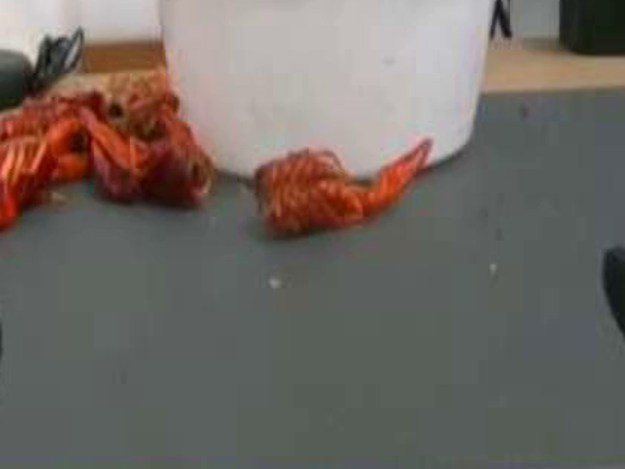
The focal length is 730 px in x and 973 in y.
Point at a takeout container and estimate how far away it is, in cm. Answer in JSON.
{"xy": [339, 44], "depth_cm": 36.1}
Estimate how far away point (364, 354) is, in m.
0.252
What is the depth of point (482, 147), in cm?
44.3
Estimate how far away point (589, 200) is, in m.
0.358
